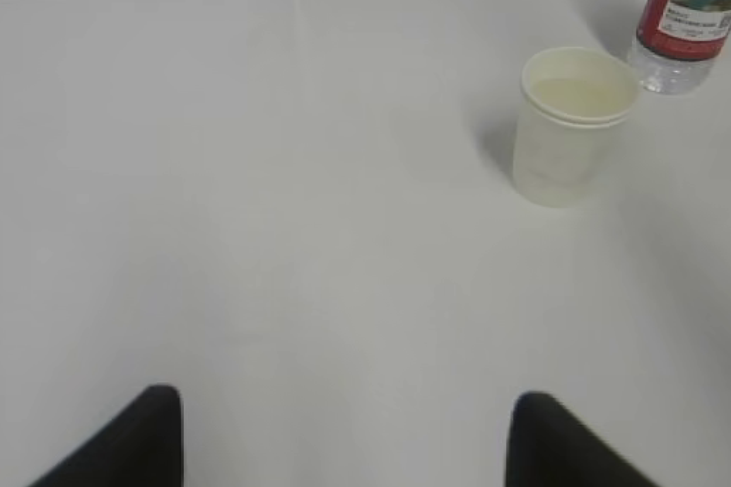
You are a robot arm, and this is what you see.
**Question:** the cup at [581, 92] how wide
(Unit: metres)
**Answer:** 0.062 metres.

